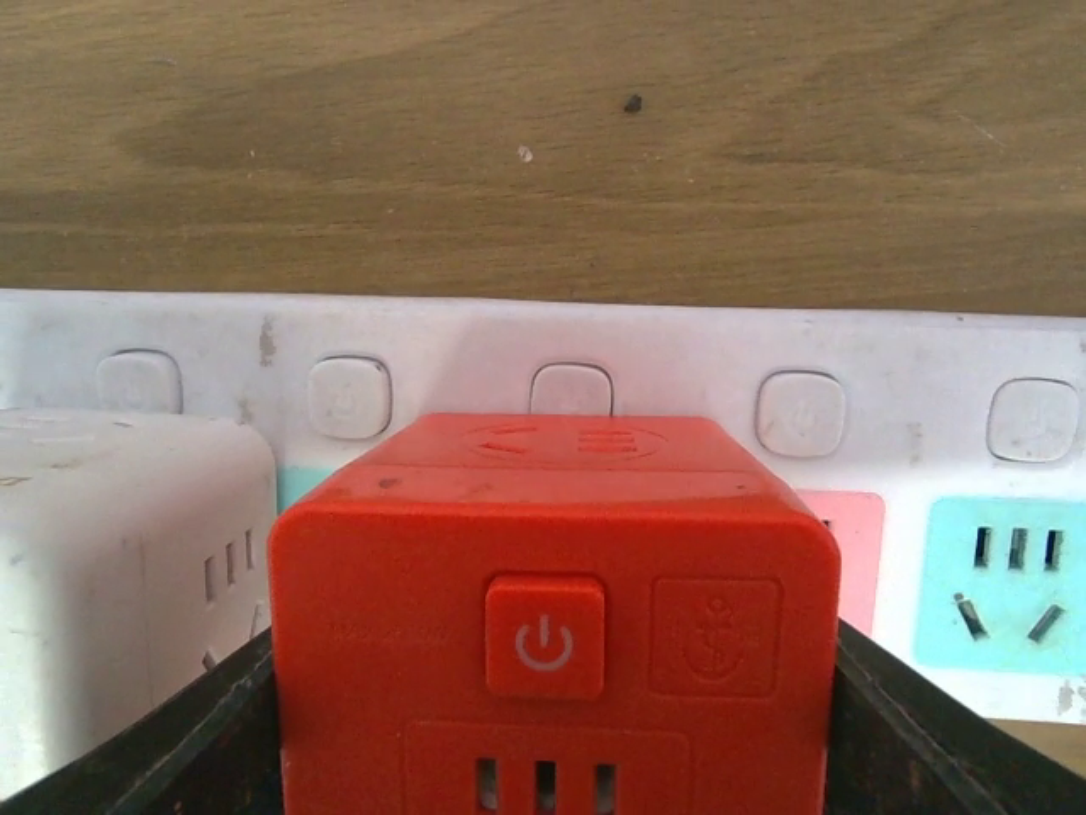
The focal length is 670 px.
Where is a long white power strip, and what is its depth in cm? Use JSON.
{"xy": [929, 432], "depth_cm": 12.1}
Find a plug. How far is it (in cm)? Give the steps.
Position in the image: (567, 615)
Opposite edges: (272, 614), (835, 614)
Span in pixels = 835 - 272 = 563 px
Real span ≈ 5.8 cm
Distance = focal length * real span / span in pixels = 670 * 5.8 / 563 = 6.9 cm
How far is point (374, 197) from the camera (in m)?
0.149
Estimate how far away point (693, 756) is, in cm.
6.9
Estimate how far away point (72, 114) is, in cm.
15.0
